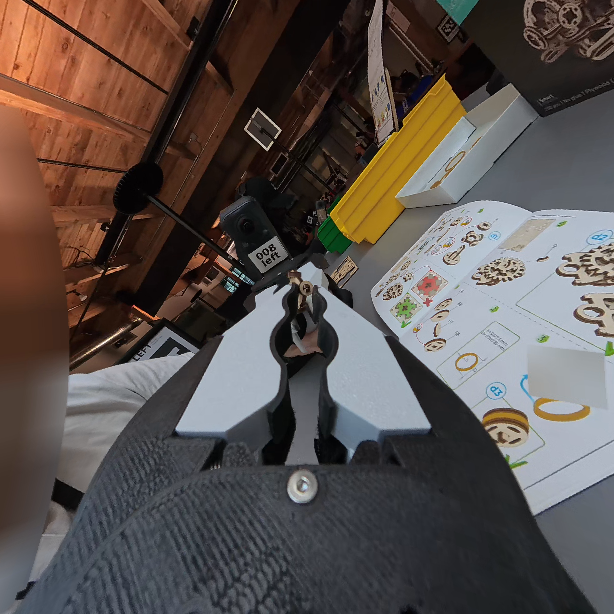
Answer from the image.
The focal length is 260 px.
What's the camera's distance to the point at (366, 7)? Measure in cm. 464.6 centimeters
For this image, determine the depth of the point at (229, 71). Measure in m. 4.126 meters
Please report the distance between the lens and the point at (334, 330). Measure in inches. 3.8 inches
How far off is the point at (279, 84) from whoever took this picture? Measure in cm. 426.2 centimeters
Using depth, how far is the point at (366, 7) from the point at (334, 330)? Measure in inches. 281.6 inches
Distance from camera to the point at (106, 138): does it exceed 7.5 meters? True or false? false
